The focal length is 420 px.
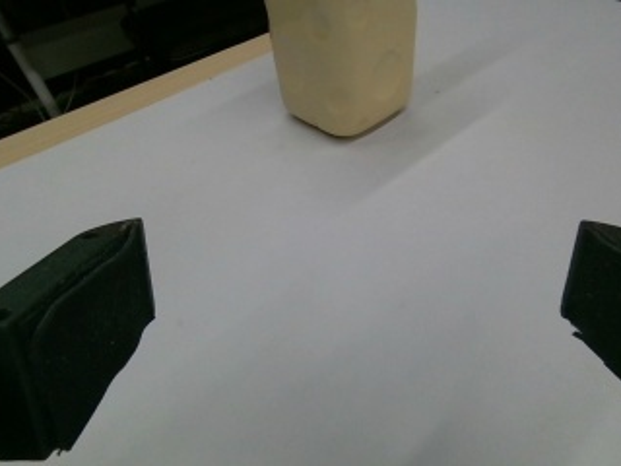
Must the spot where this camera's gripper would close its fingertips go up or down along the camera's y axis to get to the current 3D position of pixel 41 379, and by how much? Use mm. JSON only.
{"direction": "down", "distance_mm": 19}

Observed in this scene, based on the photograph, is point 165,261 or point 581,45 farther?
point 581,45

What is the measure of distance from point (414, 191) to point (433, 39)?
23.6cm

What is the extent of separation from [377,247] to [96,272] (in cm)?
17.7

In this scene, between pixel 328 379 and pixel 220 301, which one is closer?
pixel 328 379

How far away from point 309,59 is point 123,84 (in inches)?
73.58

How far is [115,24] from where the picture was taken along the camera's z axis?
4.803 ft

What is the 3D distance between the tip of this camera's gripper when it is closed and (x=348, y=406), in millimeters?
96

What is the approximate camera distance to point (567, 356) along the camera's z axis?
179 mm

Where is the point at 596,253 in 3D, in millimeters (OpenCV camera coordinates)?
(56, 4, 80)

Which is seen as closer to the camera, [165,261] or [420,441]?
[420,441]

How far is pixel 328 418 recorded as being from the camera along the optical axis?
173 millimetres

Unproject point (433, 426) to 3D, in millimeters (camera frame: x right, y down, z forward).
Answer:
(49, 77, 166)

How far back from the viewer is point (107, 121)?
1.353ft

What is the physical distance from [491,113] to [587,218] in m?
0.12

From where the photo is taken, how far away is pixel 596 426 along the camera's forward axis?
15.8 centimetres

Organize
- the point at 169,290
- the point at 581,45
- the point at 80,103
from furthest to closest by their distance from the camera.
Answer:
the point at 80,103, the point at 581,45, the point at 169,290

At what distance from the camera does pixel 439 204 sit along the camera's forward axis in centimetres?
25.3

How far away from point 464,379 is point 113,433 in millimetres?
151

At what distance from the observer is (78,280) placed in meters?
0.07

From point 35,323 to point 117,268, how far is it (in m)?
0.02

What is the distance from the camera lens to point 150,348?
0.676 ft

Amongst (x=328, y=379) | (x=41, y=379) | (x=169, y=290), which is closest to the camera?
(x=41, y=379)

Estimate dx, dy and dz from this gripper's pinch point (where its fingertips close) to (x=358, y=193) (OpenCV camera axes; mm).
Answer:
(16, -27, 158)

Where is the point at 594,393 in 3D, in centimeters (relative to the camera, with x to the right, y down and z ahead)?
(11.7, 6.6, 16.7)

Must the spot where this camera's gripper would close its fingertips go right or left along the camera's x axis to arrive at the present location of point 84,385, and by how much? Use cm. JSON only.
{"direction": "left", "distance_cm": 5.2}

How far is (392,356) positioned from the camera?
18.9cm
